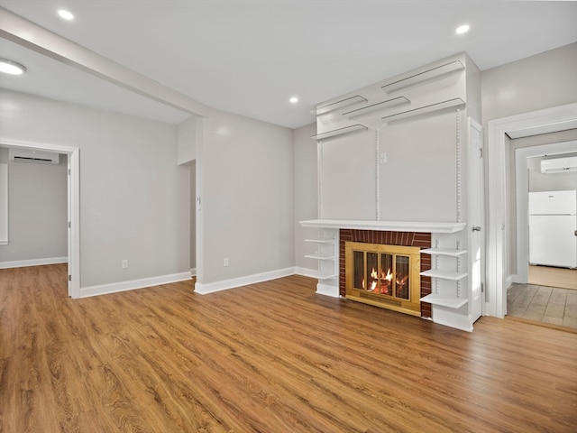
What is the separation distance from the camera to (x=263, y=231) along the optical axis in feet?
16.8

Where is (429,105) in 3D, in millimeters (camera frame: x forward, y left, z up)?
(3018, -1472, 1153)

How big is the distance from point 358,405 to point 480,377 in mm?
961

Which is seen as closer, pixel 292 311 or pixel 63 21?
pixel 63 21

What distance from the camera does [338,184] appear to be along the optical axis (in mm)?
4031

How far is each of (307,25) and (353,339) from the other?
9.21ft

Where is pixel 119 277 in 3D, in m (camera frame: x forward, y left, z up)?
(4.52, 2.64, -0.95)

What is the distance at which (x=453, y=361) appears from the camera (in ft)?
7.36

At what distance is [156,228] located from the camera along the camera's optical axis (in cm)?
495

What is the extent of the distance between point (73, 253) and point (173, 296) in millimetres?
1525

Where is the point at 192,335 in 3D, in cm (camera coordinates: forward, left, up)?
(281, 93, -115)

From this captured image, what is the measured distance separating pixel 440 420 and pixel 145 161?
5030mm

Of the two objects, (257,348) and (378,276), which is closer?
(257,348)

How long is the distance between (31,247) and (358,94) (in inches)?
316

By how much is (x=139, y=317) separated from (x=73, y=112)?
315 cm

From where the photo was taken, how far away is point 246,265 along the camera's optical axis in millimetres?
4859

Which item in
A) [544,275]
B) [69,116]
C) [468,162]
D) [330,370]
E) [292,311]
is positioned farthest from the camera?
[544,275]

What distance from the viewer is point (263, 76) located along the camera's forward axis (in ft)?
11.2

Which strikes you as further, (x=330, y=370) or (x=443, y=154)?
(x=443, y=154)

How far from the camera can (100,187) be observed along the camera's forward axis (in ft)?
14.4

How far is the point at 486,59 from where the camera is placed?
2.99m

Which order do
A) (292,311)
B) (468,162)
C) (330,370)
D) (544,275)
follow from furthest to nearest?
(544,275), (292,311), (468,162), (330,370)

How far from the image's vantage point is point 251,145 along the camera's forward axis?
4.93 m
